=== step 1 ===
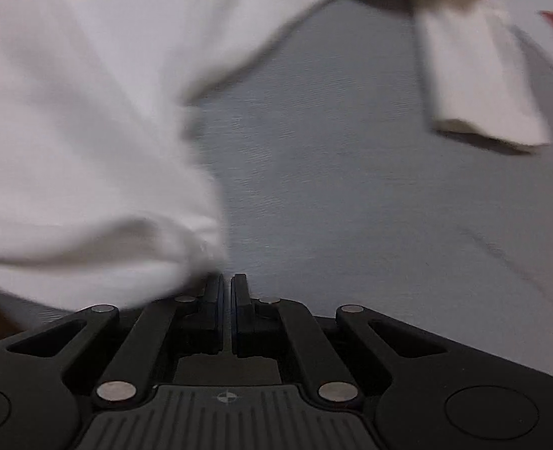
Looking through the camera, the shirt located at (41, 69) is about 180 mm away.
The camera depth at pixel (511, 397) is 54 mm.
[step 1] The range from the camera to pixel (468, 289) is 215 mm.
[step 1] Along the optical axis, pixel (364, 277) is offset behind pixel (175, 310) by 113 mm.
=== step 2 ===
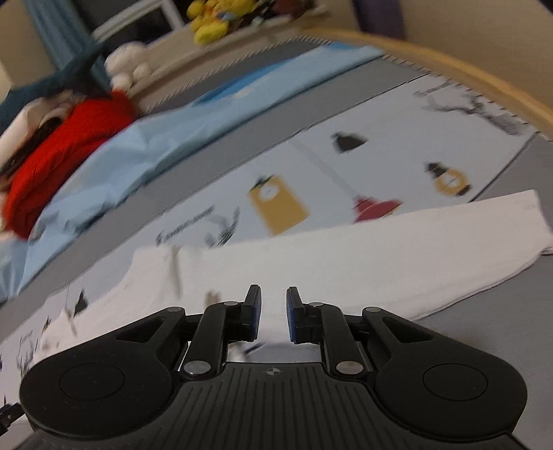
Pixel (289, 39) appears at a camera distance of 971 mm.
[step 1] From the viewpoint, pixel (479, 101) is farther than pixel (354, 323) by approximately 146 mm.
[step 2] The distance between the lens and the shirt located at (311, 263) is 309 mm.
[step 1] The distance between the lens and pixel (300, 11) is 218 mm.
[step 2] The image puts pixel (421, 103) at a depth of 422 mm.
